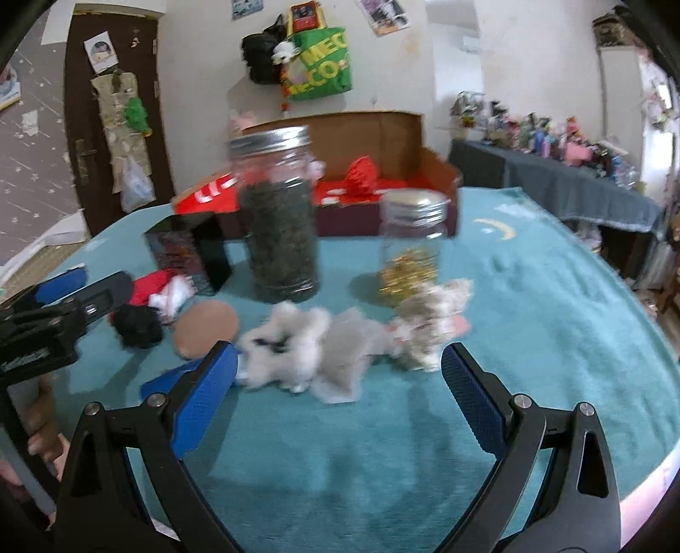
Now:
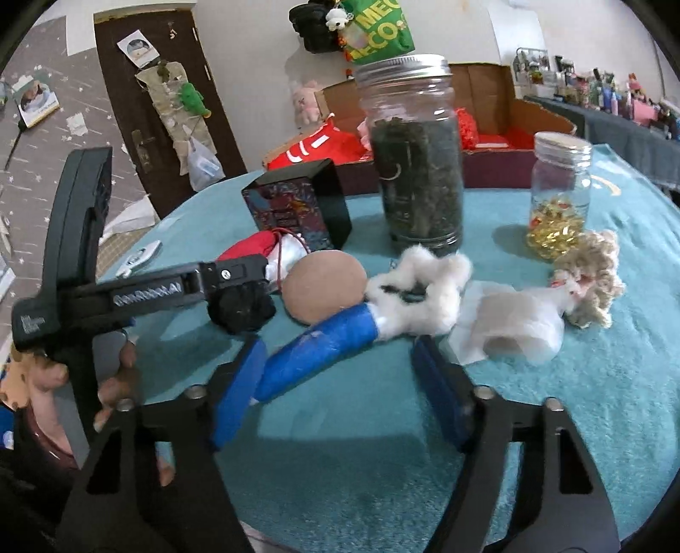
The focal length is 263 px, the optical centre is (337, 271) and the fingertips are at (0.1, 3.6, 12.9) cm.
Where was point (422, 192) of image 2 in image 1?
[273, 249]
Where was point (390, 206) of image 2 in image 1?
[253, 258]
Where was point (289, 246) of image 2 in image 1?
[178, 286]
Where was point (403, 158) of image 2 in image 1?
[256, 220]
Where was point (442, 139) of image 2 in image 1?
[292, 203]
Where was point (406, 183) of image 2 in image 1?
[262, 239]
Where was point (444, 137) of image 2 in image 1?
[294, 201]
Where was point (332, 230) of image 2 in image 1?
[212, 274]
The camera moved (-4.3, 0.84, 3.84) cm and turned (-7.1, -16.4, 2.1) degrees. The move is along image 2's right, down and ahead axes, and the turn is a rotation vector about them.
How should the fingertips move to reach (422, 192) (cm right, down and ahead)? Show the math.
In image 1: (273, 249)
Lens distortion: too large to triangulate
Estimated depth ≈ 14.1 cm
Right of the camera ≈ 4.9 cm
Down from the camera ≈ -4.5 cm
Offset = (right, down, depth) - fingertips = (4.9, -4.5, 14.1) - (0.1, 3.6, 12.9) = (4.8, -8.1, 1.2) cm
Between the fingers? no
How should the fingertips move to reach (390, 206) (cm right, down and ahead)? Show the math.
In image 1: (253, 258)
Lens distortion: too large to triangulate
Estimated depth ≈ 16.2 cm
Right of the camera = (x - centre x) · depth / focal length = (390 - 337) · 16.2 / 263 = 3.3 cm
Down from the camera = (y - centre y) · depth / focal length = (206 - 271) · 16.2 / 263 = -4.0 cm
Offset = (right, down, depth) - fingertips = (3.3, -4.0, 16.2) - (0.1, 3.6, 12.9) = (3.2, -7.6, 3.3) cm
Between the fingers? no
